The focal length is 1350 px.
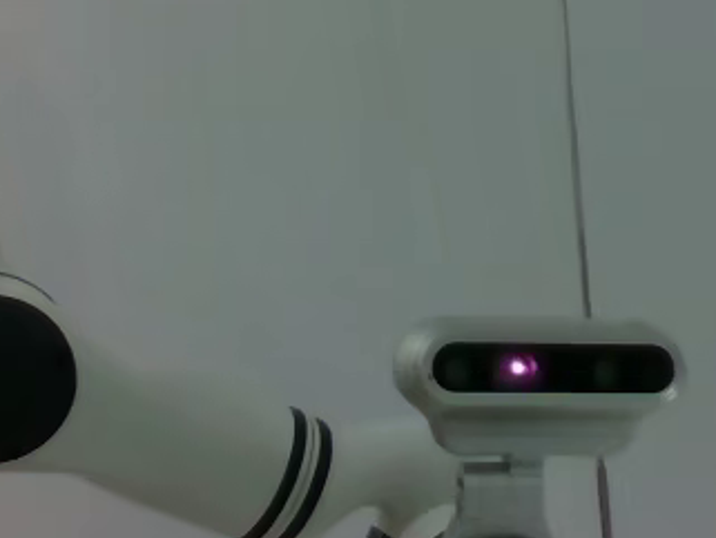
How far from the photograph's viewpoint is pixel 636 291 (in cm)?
71.2

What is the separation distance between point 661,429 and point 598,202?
13.0 centimetres

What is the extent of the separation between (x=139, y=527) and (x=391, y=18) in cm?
28.5

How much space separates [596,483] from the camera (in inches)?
28.85

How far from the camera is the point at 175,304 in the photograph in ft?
2.25

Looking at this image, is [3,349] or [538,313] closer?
[3,349]

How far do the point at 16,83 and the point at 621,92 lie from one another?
0.31m

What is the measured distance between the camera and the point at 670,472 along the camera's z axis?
730 millimetres

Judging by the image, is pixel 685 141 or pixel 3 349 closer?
pixel 3 349

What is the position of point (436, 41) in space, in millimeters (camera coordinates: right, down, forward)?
(40, -117, 692)

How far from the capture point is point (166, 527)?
68.4cm

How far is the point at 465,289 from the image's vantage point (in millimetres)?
694

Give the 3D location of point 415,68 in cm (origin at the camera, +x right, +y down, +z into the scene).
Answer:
(3.0, -10.3, 69.1)

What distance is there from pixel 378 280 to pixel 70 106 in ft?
0.58

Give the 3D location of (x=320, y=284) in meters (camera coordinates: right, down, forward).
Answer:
(-0.019, 0.008, 0.690)

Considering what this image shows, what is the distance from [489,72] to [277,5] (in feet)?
0.37

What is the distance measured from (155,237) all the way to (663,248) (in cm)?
26.5

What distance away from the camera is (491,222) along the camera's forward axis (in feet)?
2.28

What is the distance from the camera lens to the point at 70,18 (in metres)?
0.68

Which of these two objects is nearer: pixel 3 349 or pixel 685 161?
pixel 3 349

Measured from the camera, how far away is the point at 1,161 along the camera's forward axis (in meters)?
0.68
